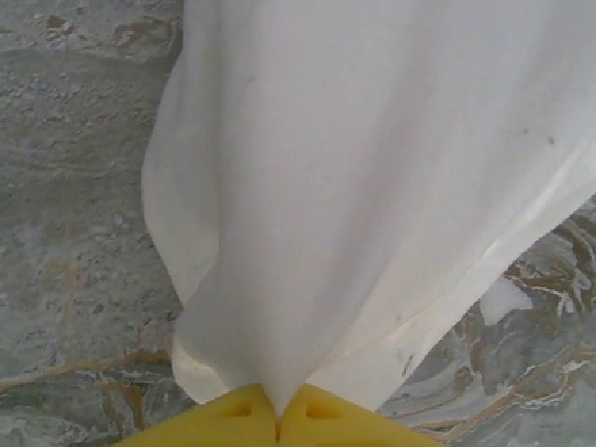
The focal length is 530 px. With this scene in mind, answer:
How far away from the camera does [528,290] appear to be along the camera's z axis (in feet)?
0.657

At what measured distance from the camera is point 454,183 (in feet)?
0.515

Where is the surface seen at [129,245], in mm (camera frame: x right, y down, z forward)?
(-54, 7, 168)

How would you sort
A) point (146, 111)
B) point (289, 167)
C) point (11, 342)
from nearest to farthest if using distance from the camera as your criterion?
point (289, 167)
point (11, 342)
point (146, 111)

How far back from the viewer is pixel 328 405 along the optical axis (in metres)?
0.082

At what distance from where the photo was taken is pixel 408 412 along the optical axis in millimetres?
179

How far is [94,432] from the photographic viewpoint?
0.155m

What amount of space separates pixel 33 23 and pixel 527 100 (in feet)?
0.545

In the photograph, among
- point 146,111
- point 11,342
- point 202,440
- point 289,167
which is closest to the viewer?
point 202,440

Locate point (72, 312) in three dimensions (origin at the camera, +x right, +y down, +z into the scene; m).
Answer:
(-0.070, 0.027, 0.160)

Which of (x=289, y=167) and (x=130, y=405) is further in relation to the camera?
(x=130, y=405)

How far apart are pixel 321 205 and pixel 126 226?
0.235 feet

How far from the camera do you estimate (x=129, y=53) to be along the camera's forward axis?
181 mm

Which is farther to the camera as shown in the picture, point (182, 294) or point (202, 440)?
point (182, 294)

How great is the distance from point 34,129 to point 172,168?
0.159ft

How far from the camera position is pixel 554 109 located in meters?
0.175

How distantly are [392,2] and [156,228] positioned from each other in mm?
103

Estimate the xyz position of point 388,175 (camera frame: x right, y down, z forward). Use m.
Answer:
(0.024, -0.013, 0.146)

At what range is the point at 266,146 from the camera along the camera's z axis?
13.3 centimetres

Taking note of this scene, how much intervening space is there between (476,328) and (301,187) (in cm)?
9.7

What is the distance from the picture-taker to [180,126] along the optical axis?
16.4cm

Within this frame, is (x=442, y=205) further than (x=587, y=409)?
No

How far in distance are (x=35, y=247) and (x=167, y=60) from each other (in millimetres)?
77
